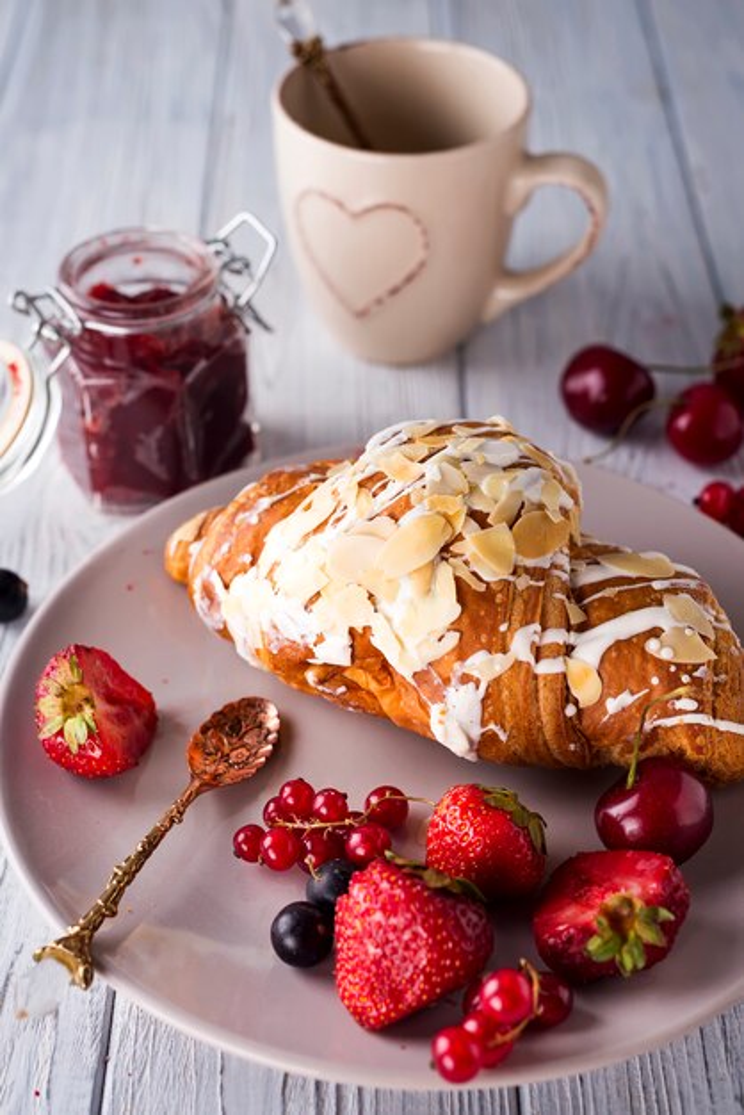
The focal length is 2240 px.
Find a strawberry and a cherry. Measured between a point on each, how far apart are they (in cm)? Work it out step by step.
Strawberry: at (406, 941), depth ≈ 47.1 cm
Cherry: at (657, 811), depth ≈ 50.2 cm
Difference in the image plane ≈ 6.2 cm
Depth difference = 50.2 - 47.1 = 3.1 cm
Distance = √(difference in the image plane² + depth difference²) = √(6.2² + 3.1²) = 6.9 cm
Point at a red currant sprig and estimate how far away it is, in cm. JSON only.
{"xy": [323, 827], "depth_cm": 51.7}
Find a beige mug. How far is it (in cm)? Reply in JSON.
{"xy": [417, 193], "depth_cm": 67.2}
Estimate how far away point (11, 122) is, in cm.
86.8
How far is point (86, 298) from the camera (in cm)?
62.6
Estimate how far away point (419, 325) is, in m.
0.718
